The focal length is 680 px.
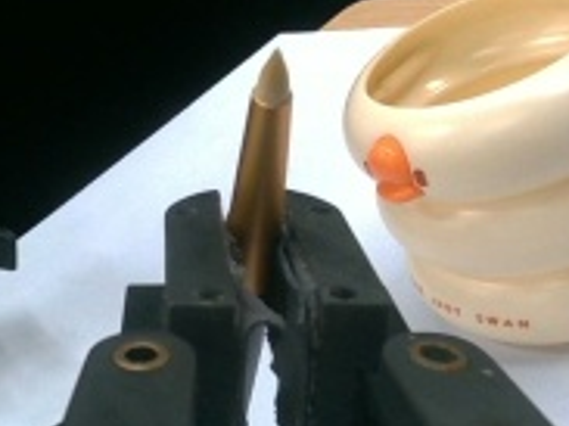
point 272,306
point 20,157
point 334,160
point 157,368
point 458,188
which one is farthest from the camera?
point 20,157

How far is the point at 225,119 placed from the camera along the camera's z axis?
55.5 cm

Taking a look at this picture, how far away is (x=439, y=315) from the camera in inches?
11.02

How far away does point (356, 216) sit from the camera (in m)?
0.363

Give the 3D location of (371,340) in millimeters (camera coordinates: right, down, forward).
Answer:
(10, 15, 80)

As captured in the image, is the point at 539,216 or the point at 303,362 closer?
the point at 303,362

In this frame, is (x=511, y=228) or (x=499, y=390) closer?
(x=499, y=390)

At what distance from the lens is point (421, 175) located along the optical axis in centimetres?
21.0

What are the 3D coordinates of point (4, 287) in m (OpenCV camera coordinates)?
(-0.213, 0.057, 0.489)

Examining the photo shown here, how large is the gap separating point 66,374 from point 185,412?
329 millimetres

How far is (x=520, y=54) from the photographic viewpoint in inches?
10.52

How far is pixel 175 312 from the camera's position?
78mm

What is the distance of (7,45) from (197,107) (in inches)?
24.98

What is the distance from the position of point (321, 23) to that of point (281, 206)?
142.0cm

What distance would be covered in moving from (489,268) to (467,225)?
0.018 m

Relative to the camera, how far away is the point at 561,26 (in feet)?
0.835

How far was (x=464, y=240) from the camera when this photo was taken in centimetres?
22.5

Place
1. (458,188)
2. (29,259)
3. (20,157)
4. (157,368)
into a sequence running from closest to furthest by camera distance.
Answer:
(157,368)
(458,188)
(29,259)
(20,157)

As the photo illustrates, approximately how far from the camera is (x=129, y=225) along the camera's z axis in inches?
18.78

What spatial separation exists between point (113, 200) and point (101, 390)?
0.479 metres

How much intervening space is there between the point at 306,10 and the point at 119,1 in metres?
0.418

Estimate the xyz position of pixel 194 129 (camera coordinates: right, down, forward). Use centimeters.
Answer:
(-7.8, -7.1, 57.0)

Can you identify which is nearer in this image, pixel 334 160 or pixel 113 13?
pixel 334 160
